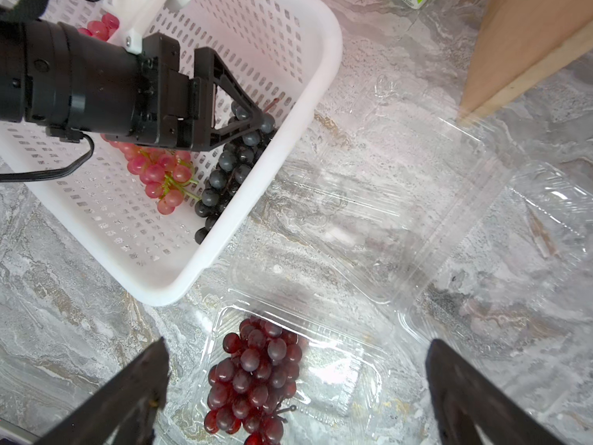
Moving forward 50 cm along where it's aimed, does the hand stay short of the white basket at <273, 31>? Nope
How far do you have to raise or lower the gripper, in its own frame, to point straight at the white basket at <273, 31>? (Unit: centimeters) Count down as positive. -11.4
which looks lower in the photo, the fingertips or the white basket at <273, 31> The fingertips
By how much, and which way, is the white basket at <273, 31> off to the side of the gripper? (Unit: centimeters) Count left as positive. 2.1
